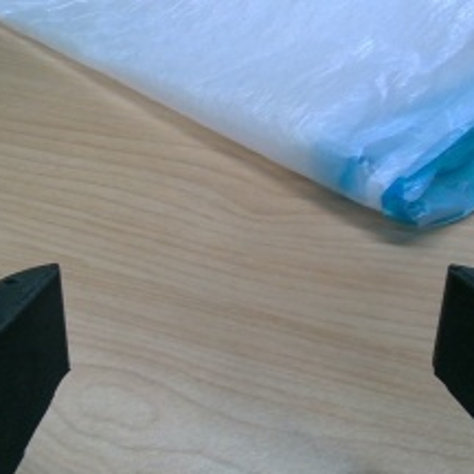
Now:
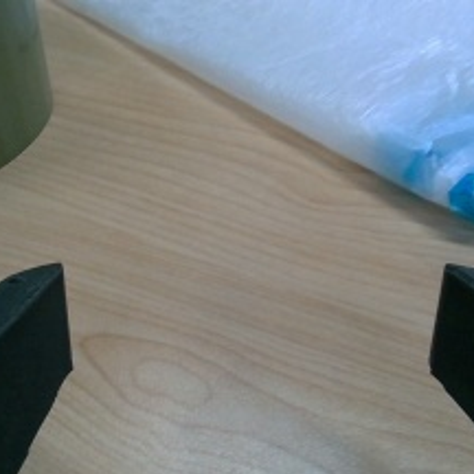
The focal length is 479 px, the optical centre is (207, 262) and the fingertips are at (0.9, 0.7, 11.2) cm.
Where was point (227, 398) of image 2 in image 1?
[173, 418]
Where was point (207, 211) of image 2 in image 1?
[151, 230]
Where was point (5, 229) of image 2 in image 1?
out of view
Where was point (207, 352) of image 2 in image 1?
[153, 372]
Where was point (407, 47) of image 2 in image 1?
[340, 49]
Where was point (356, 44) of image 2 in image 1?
[291, 50]
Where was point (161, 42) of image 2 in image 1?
[103, 60]
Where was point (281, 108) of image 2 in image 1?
[222, 122]
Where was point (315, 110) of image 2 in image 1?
[253, 122]
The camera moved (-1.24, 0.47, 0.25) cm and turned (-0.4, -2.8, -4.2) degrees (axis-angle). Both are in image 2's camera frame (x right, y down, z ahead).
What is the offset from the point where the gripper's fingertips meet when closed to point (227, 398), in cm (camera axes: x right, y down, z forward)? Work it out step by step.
Same point in image 1: (173, 418)
Lens distortion: small
Corrected for the turn = (173, 418) rotated by (0.4, 2.8, 4.2) degrees = (185, 412)
Disparity in x = 185 - 227 = -42 px
Pixels from centre = 185 - 207 = -22 px
Depth = (focal length * move right - pixels from centre * move ahead) / disparity = (479 * (-1.24) - (-22) * 0.25) / (-42) = (-593.96 - (-5.5)) / (-42) = -588.46 / (-42) = 14.0 cm
Right of the camera = (x - centre x) * depth / focal length = (227 - 207) * 14.0 / 479 = 0.6 cm
Down from the camera = (y - centre y) * depth / focal length = (398 - 262) * 14.0 / 479 = 4.0 cm
From the fingertips = (right, down, depth) - fingertips = (0.6, 4.0, 14.0) - (0.9, 0.7, 11.2) = (-0.3, 3.3, 2.8) cm
Between the fingers? no
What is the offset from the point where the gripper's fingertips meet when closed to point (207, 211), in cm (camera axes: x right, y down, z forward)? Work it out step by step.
Same point in image 1: (151, 230)
Lens distortion: small
Corrected for the turn = (151, 230) rotated by (0.4, 2.8, 4.2) degrees = (177, 224)
Disparity in x = 177 - 207 = -30 px
Pixels from centre = 177 - 207 = -30 px
Depth = (focal length * move right - pixels from centre * move ahead) / disparity = (479 * (-1.24) - (-30) * 0.25) / (-30) = (-593.96 - (-7.5)) / (-30) = -586.46 / (-30) = 19.5 cm
Right of the camera = (x - centre x) * depth / focal length = (207 - 207) * 19.5 / 479 = 0.0 cm
Down from the camera = (y - centre y) * depth / focal length = (211 - 262) * 19.5 / 479 = -2.1 cm
From the fingertips = (right, down, depth) - fingertips = (0.0, -2.1, 19.5) - (0.9, 0.7, 11.2) = (-0.9, -2.8, 8.3) cm
Between the fingers? no
